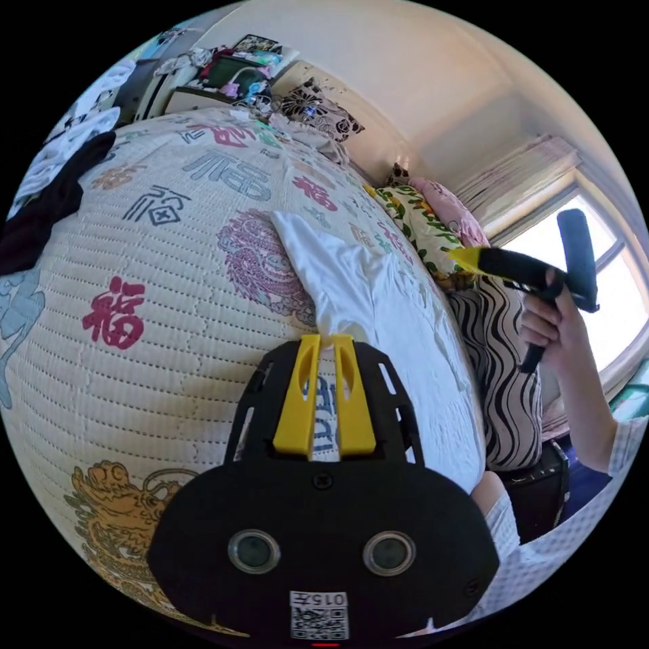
Prompt: Range to the spot at pixel (x=350, y=273) in inches?
Response: 12.3

Prompt: If I'm looking through this camera, how far away is the spot at pixel (x=306, y=280) in inches?
Response: 9.1

Prompt: closer to camera: the spot at pixel (x=294, y=264) or the spot at pixel (x=261, y=398)?
Response: spot at pixel (x=261, y=398)

Prompt: I'd like the distance from the camera to the spot at pixel (x=275, y=239). Answer in inches.
Response: 9.7

Prompt: what is distance between the spot at pixel (x=275, y=239) and the spot at pixel (x=294, y=264)
Answer in inches.
Response: 2.0

